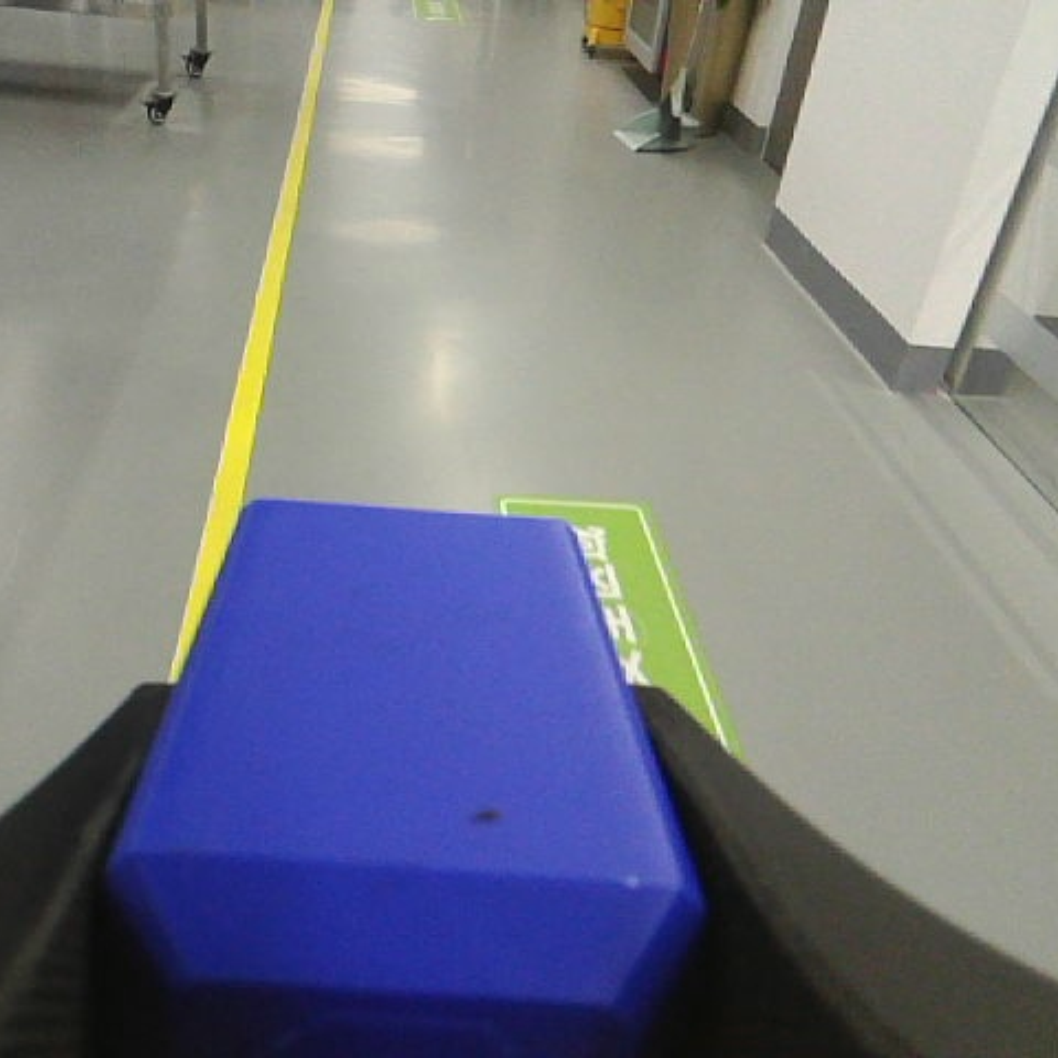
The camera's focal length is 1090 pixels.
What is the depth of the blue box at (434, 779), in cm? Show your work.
True size ≈ 4.5 cm
Edge pixels: (142, 779), (660, 779)
Size in pixels = 660 - 142 = 518 px
Distance from the camera = focal length × true size / size in pixels = 1090 × 4.5 / 518 = 9.5 cm
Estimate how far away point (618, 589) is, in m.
1.794
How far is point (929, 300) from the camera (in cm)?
240.8
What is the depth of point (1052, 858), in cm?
140.3
